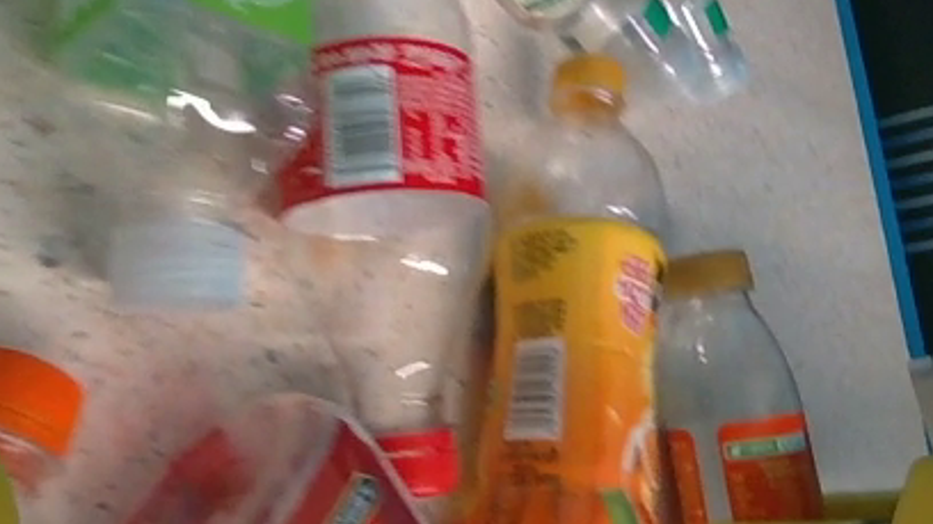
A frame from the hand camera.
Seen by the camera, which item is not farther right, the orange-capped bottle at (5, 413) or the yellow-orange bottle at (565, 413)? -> The orange-capped bottle
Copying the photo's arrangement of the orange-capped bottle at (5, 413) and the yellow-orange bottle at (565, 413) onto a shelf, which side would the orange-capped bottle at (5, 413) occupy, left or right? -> Left
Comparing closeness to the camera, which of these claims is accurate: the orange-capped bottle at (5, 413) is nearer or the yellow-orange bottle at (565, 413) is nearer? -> The orange-capped bottle is nearer
